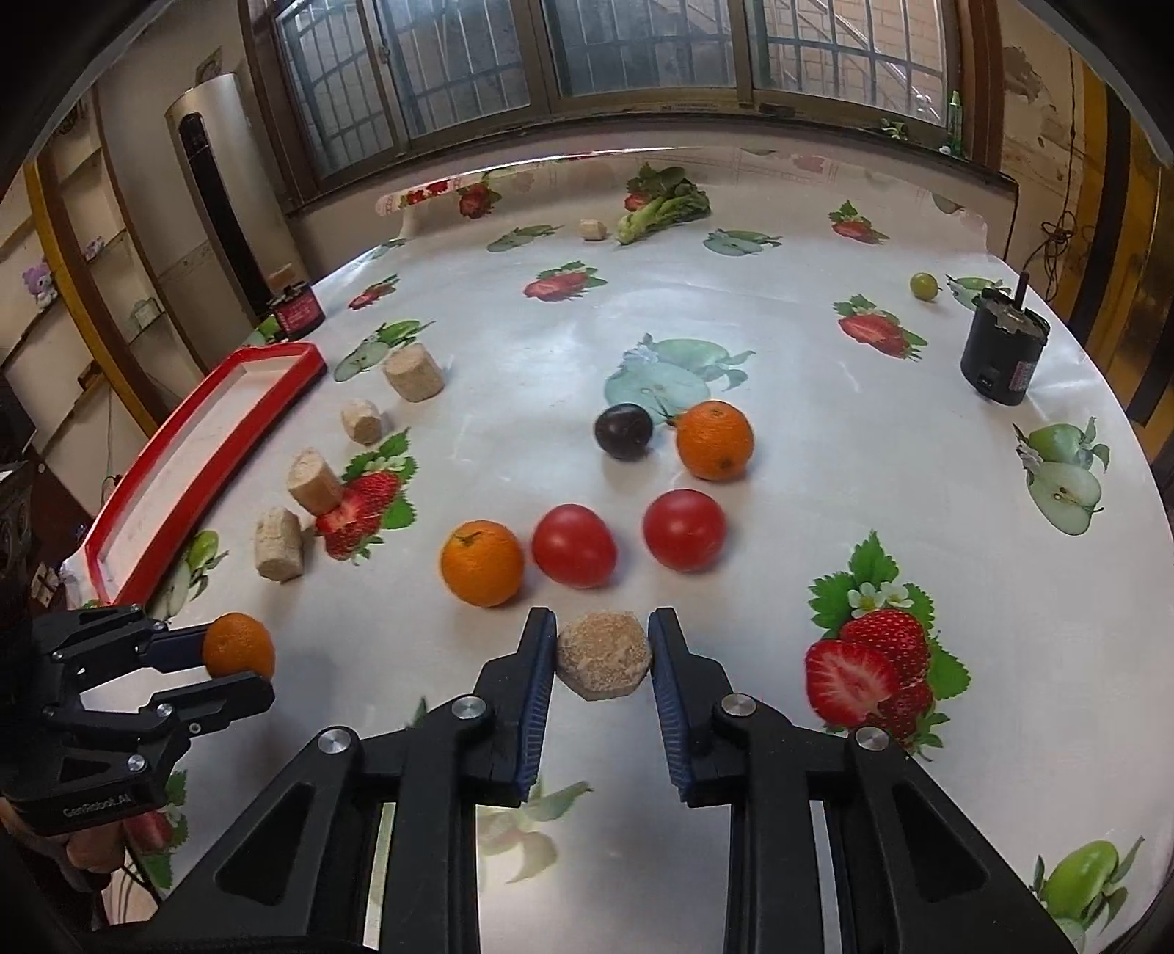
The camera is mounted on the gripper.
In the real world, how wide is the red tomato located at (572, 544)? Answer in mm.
About 34 mm, judging by the image.
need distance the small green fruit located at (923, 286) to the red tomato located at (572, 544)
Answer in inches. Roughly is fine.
The distance is about 15 in.
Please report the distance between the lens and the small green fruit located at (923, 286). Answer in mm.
Roughly 293 mm from the viewpoint.
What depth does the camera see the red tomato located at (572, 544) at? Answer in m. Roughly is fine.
That's 0.17 m.
